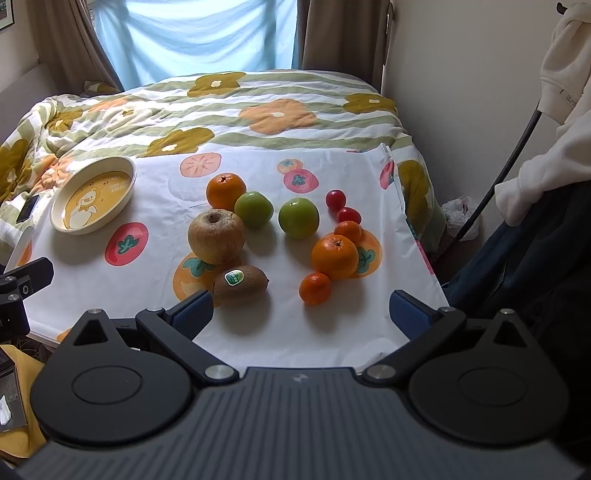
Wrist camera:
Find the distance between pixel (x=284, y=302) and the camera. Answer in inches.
12.5
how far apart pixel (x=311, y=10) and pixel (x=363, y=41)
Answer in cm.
34.2
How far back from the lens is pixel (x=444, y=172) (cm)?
94.7
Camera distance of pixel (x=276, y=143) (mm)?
838
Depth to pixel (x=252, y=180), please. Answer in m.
0.452
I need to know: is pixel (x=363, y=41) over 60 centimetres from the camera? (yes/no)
yes
